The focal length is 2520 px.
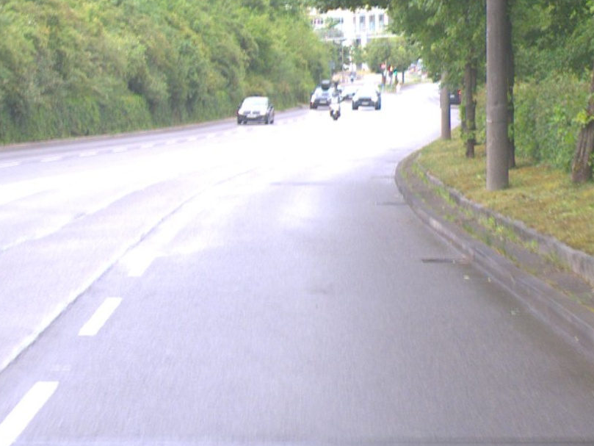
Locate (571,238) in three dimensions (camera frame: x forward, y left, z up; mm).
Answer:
(23708, -2587, -145)

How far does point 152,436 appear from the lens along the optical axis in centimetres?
1229

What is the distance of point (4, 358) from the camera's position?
1577 cm

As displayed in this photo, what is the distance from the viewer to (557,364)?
15575mm

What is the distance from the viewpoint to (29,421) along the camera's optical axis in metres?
12.8

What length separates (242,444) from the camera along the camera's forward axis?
38.7 ft

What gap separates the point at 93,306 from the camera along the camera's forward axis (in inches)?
788

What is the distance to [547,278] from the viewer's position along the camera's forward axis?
827 inches

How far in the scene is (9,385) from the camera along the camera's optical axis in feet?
47.9

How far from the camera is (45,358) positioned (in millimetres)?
16089
